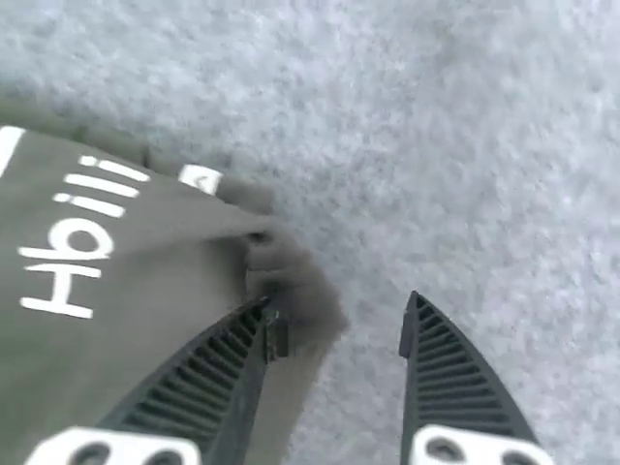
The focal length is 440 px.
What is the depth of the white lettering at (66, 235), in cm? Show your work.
True size ≈ 1.2 cm
Edge pixels: (66, 219), (66, 259)
Size in the image = 259 − 219 = 40 px
Distance = focal length × true size ÷ size in the image = 440 × 1.2 ÷ 40 = 13.2 cm
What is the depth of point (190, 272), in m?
0.14
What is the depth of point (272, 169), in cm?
15.1
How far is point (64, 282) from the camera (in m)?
0.13
